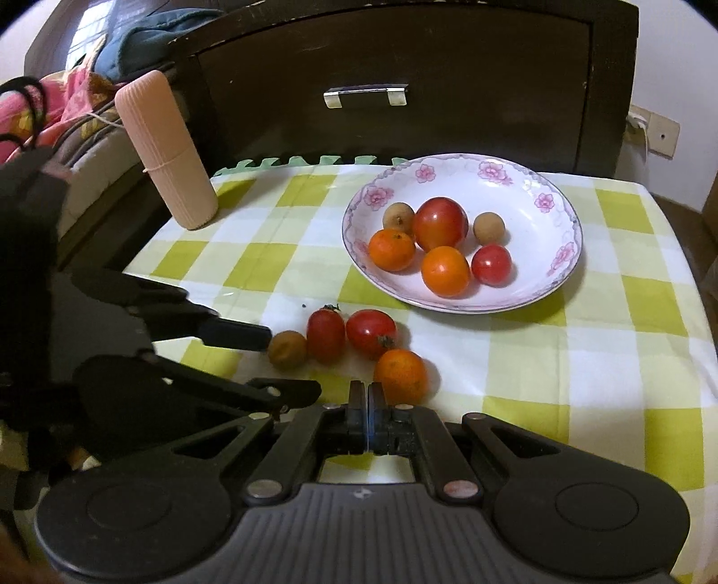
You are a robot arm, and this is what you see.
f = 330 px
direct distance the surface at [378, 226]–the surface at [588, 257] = 18 centimetres
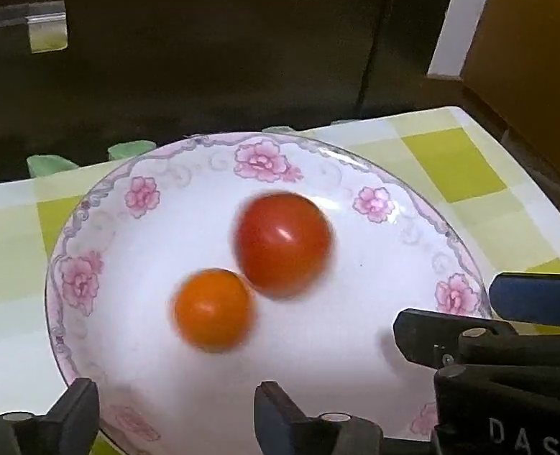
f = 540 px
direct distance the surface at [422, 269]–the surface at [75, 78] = 20 centimetres
